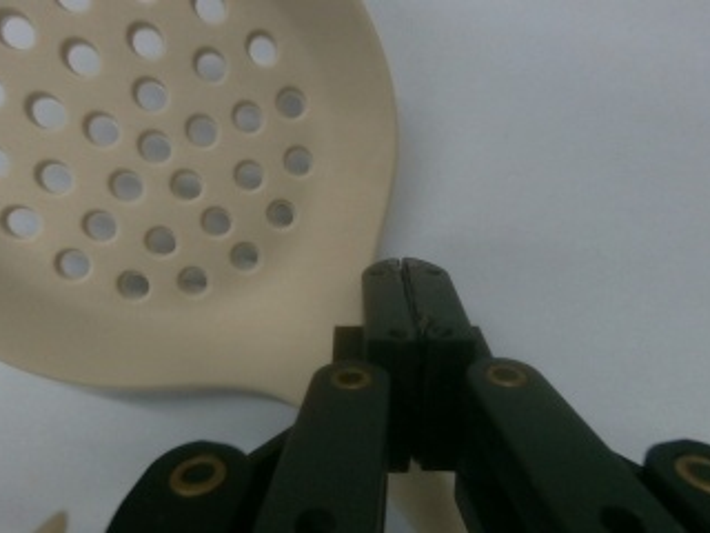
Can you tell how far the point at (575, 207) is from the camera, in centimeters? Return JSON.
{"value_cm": 12.5}

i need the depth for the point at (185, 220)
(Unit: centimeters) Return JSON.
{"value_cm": 11.1}

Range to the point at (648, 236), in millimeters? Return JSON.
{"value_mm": 123}

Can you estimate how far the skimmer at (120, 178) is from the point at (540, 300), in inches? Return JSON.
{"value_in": 4.1}

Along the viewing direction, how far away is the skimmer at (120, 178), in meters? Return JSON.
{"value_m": 0.107}

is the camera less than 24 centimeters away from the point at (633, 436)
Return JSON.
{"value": true}

